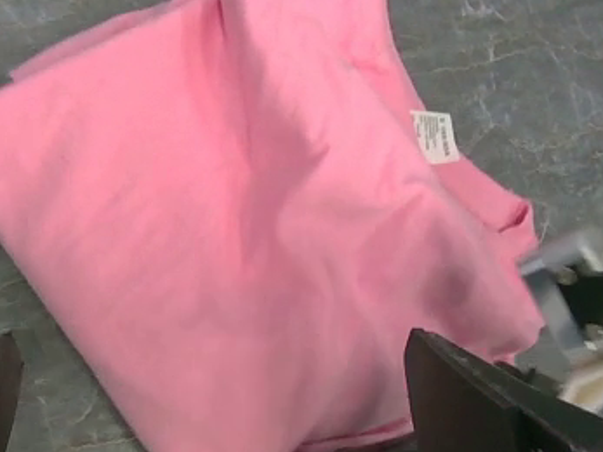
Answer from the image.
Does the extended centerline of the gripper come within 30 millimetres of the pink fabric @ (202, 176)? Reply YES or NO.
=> NO
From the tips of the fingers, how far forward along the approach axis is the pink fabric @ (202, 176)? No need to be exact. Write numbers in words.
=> One hundred thirty-four millimetres
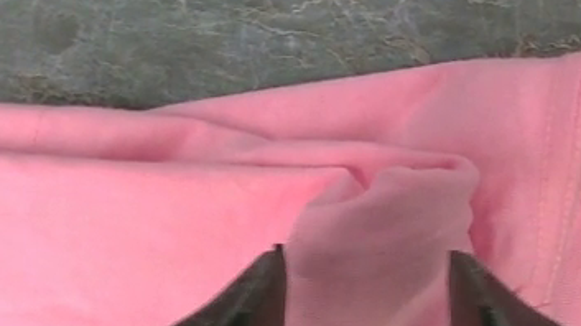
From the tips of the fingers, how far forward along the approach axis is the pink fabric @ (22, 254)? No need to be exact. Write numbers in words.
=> Sixteen millimetres
